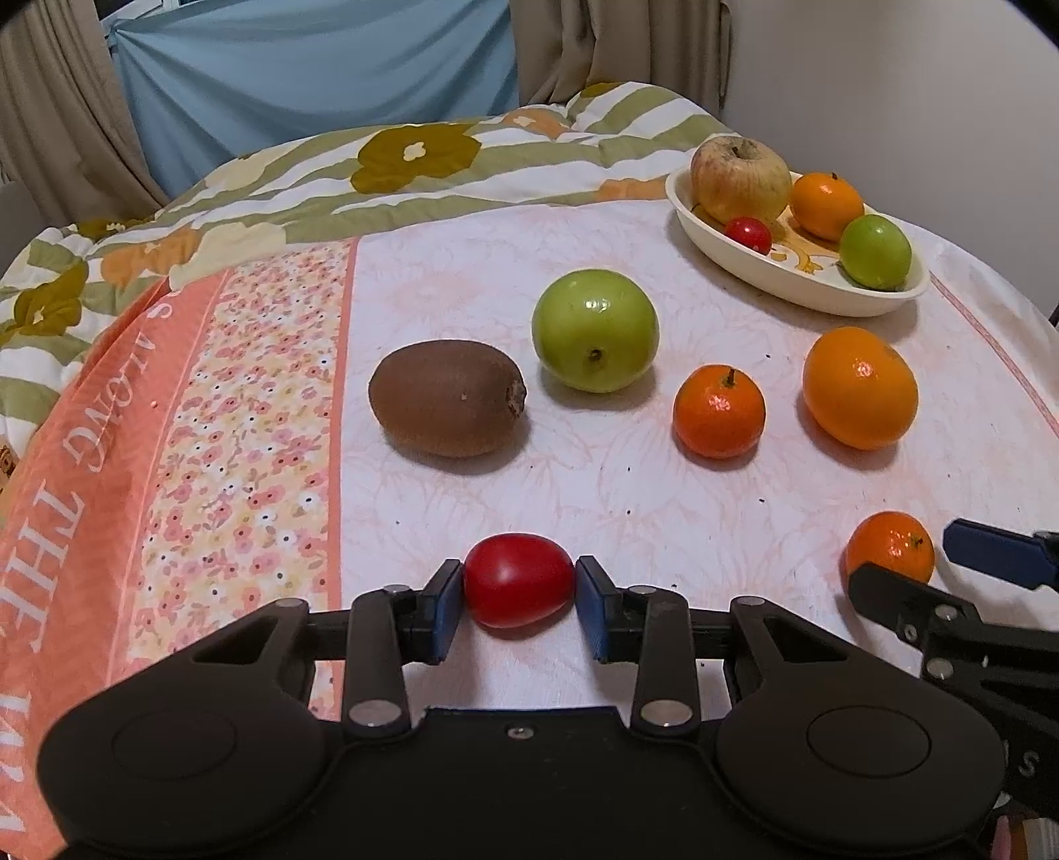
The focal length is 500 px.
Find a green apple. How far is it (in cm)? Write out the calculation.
Location: (594, 321)
Opposite edges: (532, 331), (658, 331)
Size in the image = 658 - 532 = 126 px
Physical size: about 5.2 cm
Distance = focal length * physical size / size in the image = 500 * 5.2 / 126 = 20.6 cm
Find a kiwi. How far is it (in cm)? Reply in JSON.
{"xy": [450, 398], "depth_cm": 18.0}
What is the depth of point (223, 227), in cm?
74.5
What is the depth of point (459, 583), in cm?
14.1
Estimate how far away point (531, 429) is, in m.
0.210
